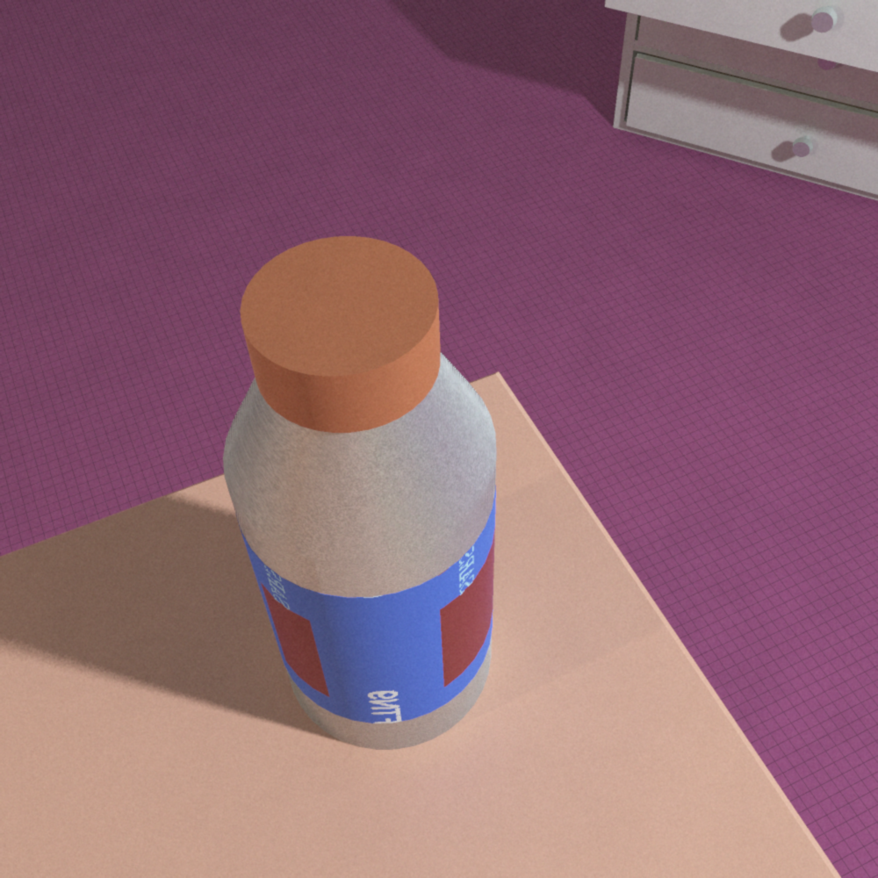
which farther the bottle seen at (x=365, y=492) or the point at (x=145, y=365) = The point at (x=145, y=365)
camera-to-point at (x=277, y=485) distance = 0.17 m
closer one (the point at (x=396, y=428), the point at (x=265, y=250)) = The point at (x=396, y=428)
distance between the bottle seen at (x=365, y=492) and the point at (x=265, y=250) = 1.35 m
